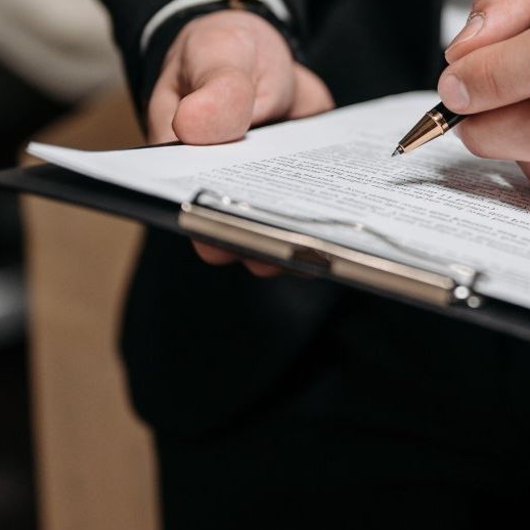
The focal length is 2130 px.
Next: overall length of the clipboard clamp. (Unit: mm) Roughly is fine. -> At full length, the clipboard clamp measures close to 88 millimeters.
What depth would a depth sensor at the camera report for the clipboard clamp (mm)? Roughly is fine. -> The camera depth at the clipboard clamp is 606 millimeters.
